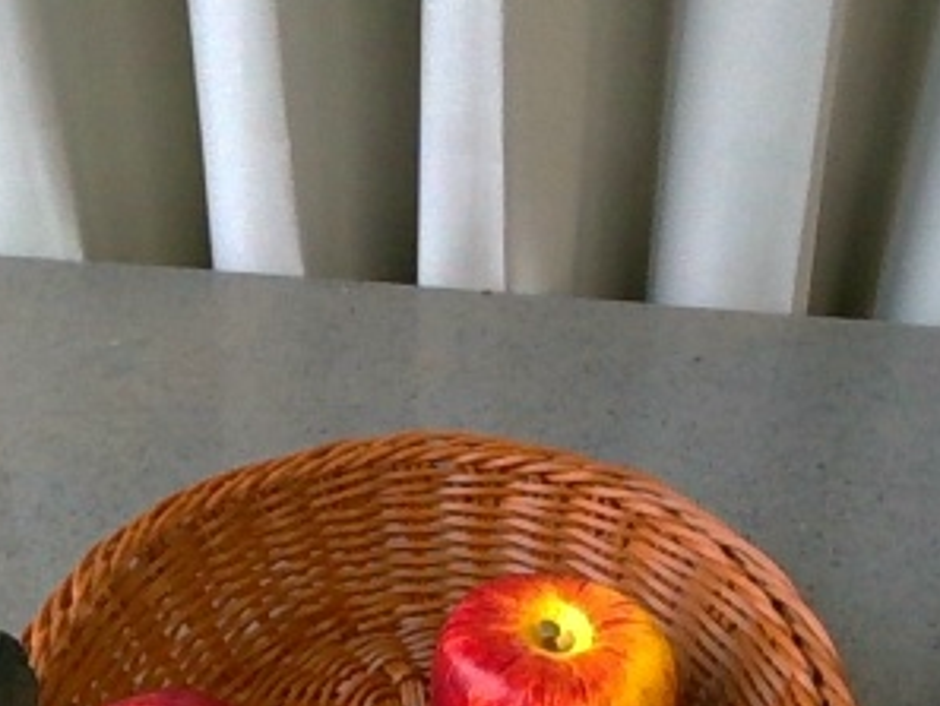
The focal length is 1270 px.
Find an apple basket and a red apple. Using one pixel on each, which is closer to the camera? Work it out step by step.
Apple basket: pixel (289, 587), depth ≈ 43.6 cm
Red apple: pixel (552, 663), depth ≈ 33.4 cm
Compare the depths: 33.4 < 43.6
Closer to the camera: red apple
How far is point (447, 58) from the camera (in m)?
0.62
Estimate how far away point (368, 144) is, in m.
0.69
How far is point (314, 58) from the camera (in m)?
0.64
